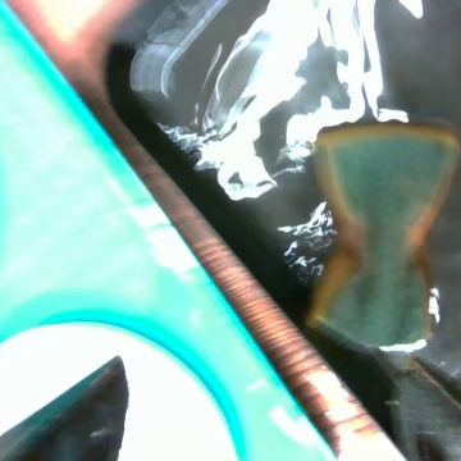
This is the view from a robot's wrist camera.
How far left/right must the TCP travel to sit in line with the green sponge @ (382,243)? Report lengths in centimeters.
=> Looks like 5.6 centimeters to the right.
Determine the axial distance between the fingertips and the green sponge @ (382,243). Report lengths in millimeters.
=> The green sponge @ (382,243) is 105 millimeters ahead.
